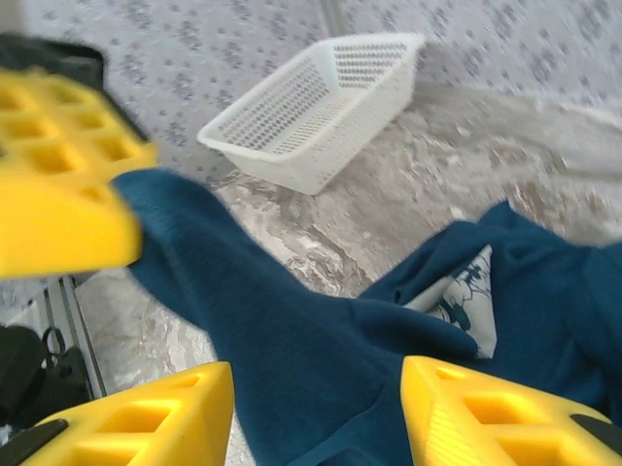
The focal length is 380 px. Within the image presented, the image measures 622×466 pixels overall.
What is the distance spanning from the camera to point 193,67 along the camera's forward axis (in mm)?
685

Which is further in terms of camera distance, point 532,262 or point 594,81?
point 594,81

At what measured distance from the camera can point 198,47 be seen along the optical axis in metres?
0.676

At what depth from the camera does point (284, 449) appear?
0.130 m

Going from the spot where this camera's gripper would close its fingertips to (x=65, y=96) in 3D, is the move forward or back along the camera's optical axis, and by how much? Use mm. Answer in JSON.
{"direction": "forward", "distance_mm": 25}

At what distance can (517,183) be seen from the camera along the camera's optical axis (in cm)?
45.7

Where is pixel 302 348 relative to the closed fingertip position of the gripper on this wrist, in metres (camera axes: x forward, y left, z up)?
(0.033, 0.004, -0.003)

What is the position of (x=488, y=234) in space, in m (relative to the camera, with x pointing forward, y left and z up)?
(0.351, -0.163, -0.001)

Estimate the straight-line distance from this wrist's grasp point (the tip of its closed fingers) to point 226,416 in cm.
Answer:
2.3

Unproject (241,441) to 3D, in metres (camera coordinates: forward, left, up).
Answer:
(0.356, 0.067, -0.197)

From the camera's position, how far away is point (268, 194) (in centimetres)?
63.2

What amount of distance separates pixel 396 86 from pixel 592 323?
17.53 inches

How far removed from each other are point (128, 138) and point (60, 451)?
9.1 centimetres

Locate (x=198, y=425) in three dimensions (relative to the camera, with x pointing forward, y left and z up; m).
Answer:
(0.070, 0.021, -0.036)

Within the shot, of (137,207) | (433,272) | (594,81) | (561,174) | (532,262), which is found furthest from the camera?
(594,81)

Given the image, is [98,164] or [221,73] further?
[221,73]

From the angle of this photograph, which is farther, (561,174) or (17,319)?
(17,319)

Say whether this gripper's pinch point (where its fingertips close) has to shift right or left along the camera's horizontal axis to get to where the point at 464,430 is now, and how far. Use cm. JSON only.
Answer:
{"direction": "right", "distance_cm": 2.3}

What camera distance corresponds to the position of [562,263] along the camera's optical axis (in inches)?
12.34

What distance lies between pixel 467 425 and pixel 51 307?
0.735 metres

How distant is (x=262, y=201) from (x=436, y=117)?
31.4 cm

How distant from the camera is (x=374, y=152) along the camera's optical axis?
1.991 ft

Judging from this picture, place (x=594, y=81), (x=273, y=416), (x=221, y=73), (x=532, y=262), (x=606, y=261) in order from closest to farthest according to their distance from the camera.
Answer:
(x=273, y=416) < (x=606, y=261) < (x=532, y=262) < (x=594, y=81) < (x=221, y=73)

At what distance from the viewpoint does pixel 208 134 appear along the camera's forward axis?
0.648m

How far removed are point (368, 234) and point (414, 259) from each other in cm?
8.8

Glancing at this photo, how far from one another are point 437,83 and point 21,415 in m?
0.761

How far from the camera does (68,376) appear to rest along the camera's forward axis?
47.9cm
